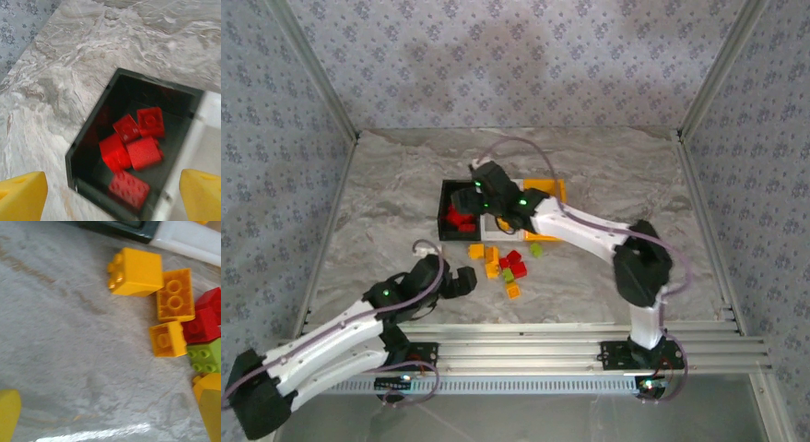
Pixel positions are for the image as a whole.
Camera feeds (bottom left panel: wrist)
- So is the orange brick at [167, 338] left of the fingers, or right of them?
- Right
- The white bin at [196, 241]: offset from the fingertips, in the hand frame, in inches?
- 3.4 inches to the right, then 3.0 inches up, then 5.1 inches forward
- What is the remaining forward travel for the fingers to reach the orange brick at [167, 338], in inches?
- Approximately 3.2 inches
